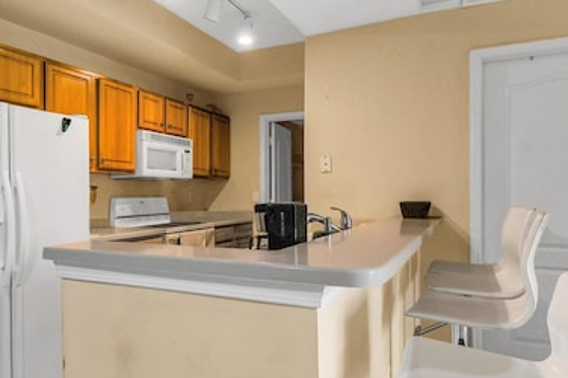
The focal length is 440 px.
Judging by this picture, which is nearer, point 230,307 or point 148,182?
point 230,307

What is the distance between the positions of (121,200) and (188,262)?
2938 millimetres

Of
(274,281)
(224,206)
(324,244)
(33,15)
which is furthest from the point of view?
(224,206)

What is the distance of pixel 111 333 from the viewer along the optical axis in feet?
4.31

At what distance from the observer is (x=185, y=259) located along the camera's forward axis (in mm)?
1131

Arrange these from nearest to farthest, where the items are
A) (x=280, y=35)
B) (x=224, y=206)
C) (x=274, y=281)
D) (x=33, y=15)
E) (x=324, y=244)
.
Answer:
(x=274, y=281), (x=324, y=244), (x=33, y=15), (x=280, y=35), (x=224, y=206)

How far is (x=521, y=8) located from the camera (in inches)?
110

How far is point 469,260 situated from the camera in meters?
2.91

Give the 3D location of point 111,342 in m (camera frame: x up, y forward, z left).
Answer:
(-0.46, 1.31, 0.52)

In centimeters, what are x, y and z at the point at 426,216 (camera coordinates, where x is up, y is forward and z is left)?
(-18, 291, -91)

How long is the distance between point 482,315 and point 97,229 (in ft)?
9.37

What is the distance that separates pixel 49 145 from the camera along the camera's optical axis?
94.0 inches

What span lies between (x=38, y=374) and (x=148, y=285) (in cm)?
161

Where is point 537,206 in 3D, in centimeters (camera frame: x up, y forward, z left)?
(-10, 286, -157)

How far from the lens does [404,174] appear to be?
121 inches

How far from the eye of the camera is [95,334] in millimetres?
1336

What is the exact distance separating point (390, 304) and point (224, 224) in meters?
2.60

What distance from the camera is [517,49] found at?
110 inches

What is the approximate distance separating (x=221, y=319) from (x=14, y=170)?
5.49ft

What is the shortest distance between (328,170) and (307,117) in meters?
0.44

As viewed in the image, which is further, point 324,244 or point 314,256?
point 324,244

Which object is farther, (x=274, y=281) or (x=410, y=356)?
(x=410, y=356)

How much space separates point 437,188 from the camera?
299 cm
